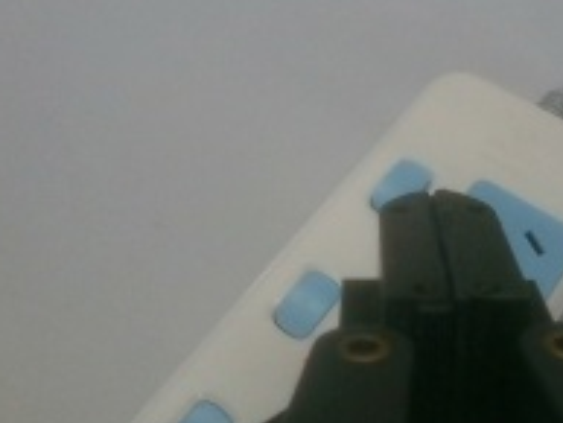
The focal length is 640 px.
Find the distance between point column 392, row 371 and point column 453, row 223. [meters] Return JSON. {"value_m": 0.044}
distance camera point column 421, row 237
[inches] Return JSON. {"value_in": 3.9}
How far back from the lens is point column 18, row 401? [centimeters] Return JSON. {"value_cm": 19.5}
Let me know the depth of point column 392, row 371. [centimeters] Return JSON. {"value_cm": 6.9}
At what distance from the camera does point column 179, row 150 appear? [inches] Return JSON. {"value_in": 9.2}
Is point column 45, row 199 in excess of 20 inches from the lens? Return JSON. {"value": false}
